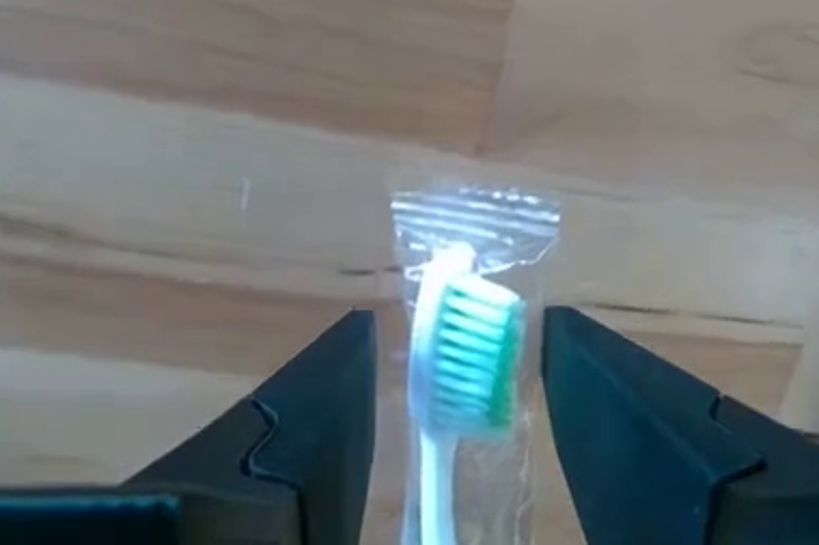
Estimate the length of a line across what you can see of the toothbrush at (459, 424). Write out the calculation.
Actual span ≈ 1.6 cm
Endpoints: (419, 421), (507, 428)
Apparent span = √((507 - 419)² + (428 - 421)²) = 88 px
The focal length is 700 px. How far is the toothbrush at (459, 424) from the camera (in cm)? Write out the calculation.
Depth = focal length × actual span / apparent span = 700 × 1.6 / 88 = 12.7 cm
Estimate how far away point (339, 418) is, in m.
0.071
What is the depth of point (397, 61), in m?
0.113
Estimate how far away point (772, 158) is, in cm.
13.0
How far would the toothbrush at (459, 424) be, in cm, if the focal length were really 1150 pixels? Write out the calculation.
Depth = focal length × actual span / apparent span = 1150 × 1.6 / 88 = 20.9 cm
